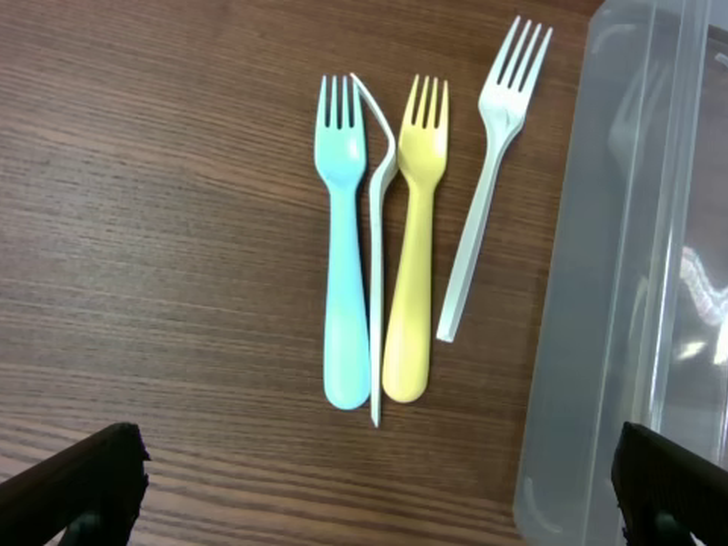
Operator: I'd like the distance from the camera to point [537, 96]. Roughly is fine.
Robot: approximately 10 in
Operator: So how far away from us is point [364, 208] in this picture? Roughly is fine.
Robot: approximately 10 in
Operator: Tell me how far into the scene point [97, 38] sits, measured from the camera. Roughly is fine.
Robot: approximately 9 in
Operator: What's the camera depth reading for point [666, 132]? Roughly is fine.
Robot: approximately 11 in
